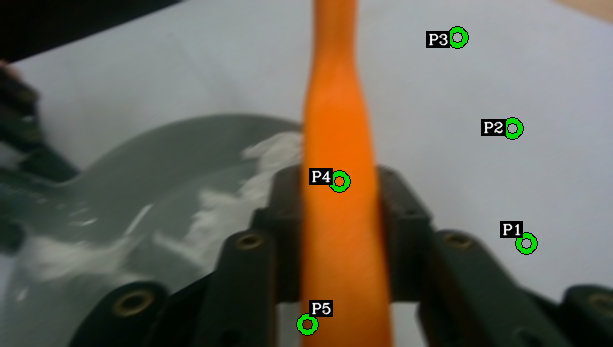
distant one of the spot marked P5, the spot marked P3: the spot marked P3
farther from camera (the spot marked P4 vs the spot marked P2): the spot marked P2
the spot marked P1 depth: 0.163 meters
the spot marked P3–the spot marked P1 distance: 0.178 meters
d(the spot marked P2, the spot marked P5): 0.198 meters
